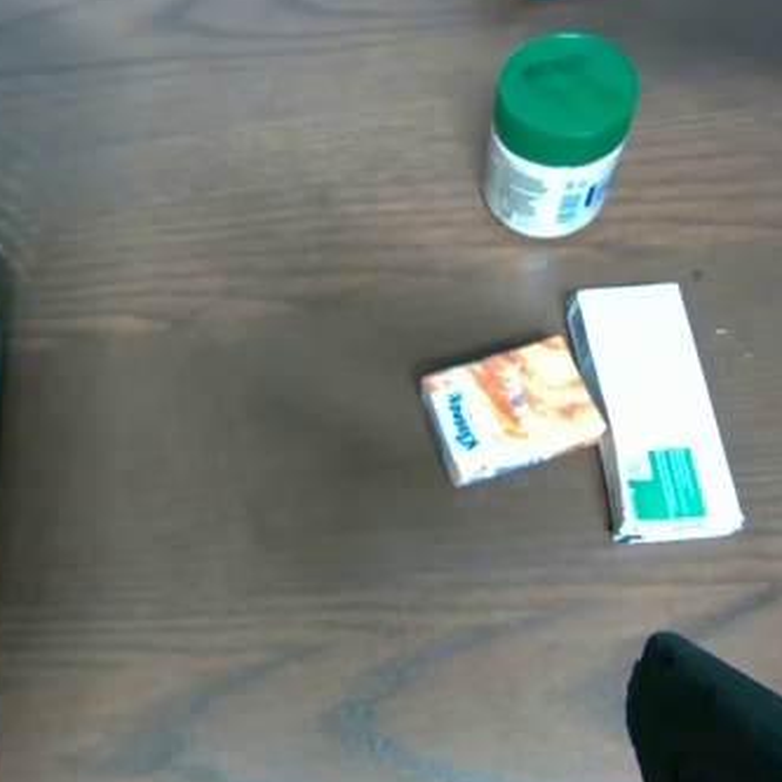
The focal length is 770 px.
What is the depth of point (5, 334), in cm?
45.2
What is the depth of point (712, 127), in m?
0.447
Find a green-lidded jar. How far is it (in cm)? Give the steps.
Position in the image: (571, 85)
Endpoints: (540, 235), (580, 33)
Size in the image = √((580 - 540)² + (235 - 33)²) = 206 px
Physical size ≈ 10.1 cm
Depth = focal length · physical size / size in the image = 770 · 10.1 / 206 = 37.8 cm
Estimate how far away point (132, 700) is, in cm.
36.1
